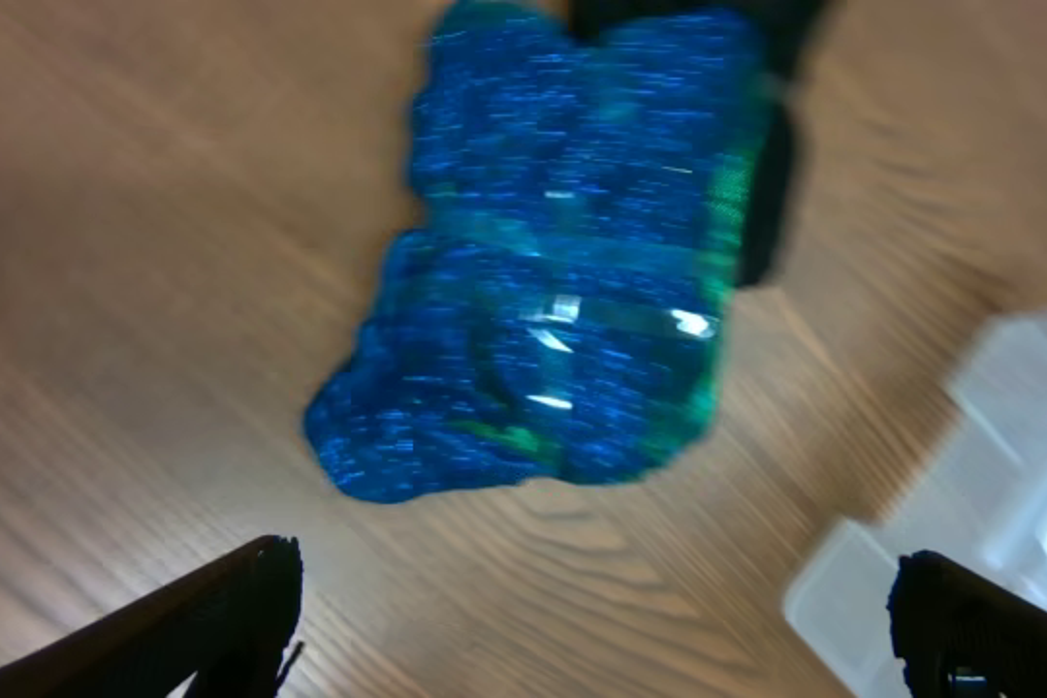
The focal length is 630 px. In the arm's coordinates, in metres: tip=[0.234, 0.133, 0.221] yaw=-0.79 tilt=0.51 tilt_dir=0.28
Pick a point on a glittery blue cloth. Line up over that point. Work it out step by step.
Glittery blue cloth: pixel (528, 371)
Going straight down, the gripper lands at: (484, 417)
Error right in the image ~ 0.020 m
Error up in the image ~ 0.022 m
Image right, in the arm's axes = (cos(yaw), sin(yaw)) = (cos(-0.79), sin(-0.79)) = (0.704, -0.710)
Image up, in the arm's axes = (-sin(yaw), cos(yaw)) = (0.710, 0.704)
Move = error right * image right + error up * image up = 0.020 * (0.704, -0.710) + 0.022 * (0.710, 0.704) = (0.030, 0.001) m
Goal = tip + move = (0.234, 0.133) + (0.030, 0.001) = (0.264, 0.134) m
Distance to move = sqrt(0.030**2 + 0.001**2) = 0.030 m
Already lined up (within 0.02 m)? 0.030 >= 0.02, so no
